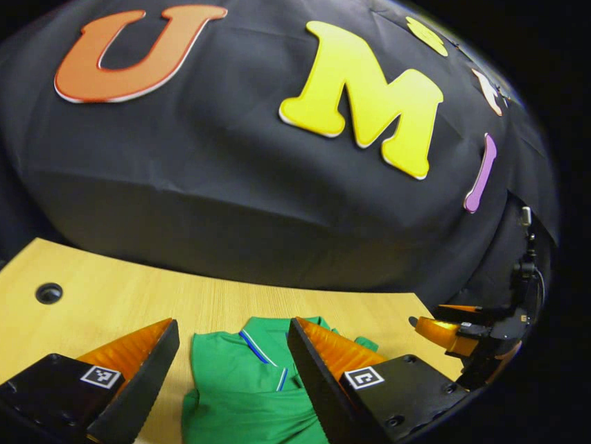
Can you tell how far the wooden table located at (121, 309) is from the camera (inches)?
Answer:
8.8
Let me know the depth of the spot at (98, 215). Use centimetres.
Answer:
26.2
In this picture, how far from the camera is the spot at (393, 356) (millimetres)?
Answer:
339
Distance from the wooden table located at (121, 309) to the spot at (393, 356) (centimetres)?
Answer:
50.5
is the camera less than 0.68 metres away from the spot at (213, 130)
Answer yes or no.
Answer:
Yes
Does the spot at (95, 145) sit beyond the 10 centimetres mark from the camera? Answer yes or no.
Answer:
Yes
